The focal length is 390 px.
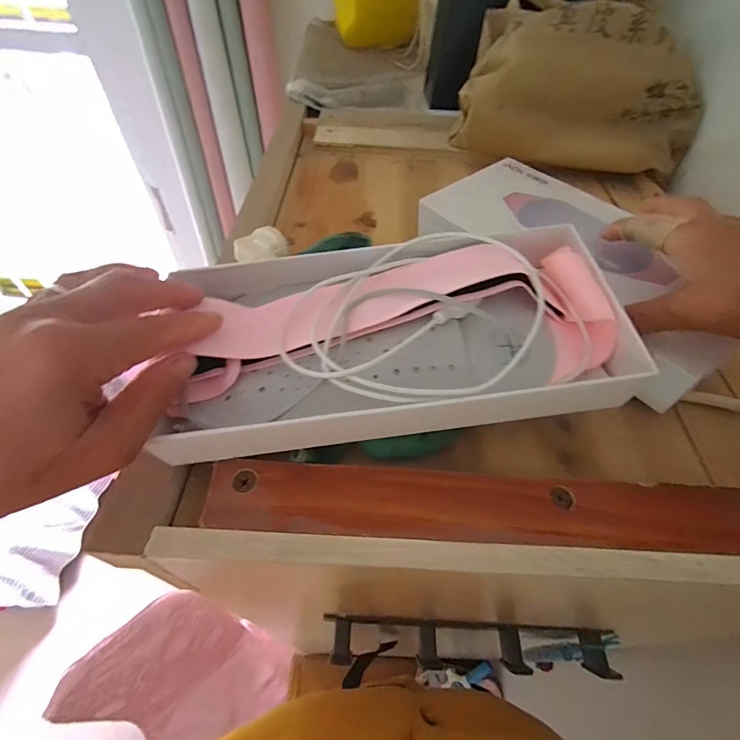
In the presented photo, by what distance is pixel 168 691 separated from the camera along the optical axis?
3.708 feet

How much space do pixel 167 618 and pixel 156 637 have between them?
4.8 centimetres

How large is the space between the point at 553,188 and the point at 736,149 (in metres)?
0.218

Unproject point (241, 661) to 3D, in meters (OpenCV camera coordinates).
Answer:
(-0.451, 1.023, 1.361)

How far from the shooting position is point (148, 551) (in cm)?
20.2

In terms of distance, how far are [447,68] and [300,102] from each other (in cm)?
22.7

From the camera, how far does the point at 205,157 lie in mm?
1024

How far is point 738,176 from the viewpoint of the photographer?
40.0 cm

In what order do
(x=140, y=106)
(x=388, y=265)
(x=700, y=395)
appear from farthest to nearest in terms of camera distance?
(x=140, y=106)
(x=700, y=395)
(x=388, y=265)

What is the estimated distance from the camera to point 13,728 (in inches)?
59.56

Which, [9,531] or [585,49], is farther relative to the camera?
[9,531]

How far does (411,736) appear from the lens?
0.261 m

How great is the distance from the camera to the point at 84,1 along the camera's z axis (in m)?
0.878

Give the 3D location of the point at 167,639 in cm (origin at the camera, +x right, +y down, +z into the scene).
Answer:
(-54.5, 72.7, 104.7)

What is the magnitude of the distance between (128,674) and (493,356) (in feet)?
4.244

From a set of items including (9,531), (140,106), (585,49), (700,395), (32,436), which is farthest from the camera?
(9,531)

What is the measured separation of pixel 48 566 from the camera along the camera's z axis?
165.8 cm

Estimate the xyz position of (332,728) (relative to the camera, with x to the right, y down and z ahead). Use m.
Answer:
(-0.025, 0.234, 0.253)

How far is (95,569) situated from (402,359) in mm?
2243

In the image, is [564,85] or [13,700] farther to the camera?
[13,700]

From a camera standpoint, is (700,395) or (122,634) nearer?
(700,395)

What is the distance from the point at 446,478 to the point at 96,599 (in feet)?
7.371

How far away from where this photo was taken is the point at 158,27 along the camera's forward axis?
78.3cm
